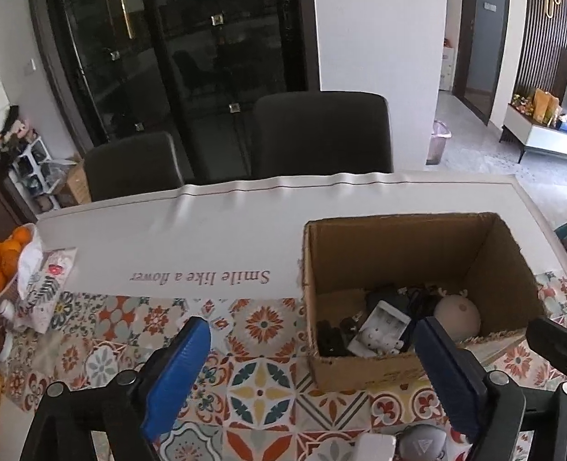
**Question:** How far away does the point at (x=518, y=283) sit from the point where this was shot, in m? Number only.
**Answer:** 0.223

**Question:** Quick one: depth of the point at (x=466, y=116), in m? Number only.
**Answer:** 2.356

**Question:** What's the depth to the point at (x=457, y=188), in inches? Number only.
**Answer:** 20.7

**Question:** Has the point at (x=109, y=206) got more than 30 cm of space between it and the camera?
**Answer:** Yes

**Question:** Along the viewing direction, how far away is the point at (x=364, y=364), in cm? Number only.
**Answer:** 19.9

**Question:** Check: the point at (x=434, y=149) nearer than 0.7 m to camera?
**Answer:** No

